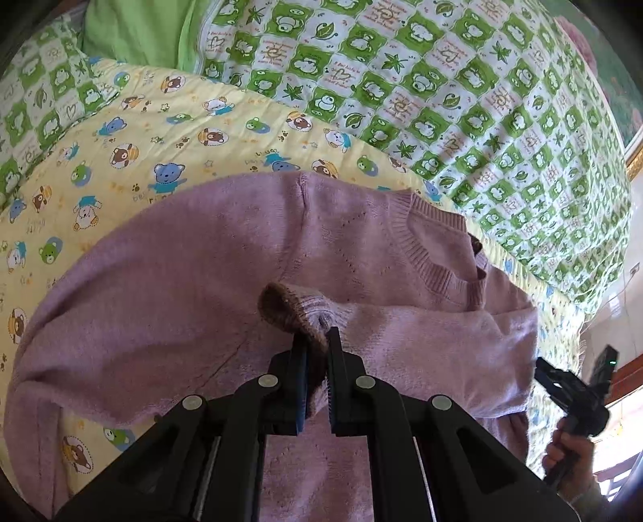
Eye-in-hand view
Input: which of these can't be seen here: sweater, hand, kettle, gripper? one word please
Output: kettle
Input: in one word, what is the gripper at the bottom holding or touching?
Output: sweater
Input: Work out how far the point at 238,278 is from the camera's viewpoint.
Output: 171 mm
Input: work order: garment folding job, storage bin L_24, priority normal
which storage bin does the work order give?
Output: L_24
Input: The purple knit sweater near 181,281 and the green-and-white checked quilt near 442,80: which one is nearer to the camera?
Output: The purple knit sweater
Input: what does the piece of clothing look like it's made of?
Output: soft knit fabric
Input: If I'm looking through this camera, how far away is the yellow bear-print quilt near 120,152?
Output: 162 mm
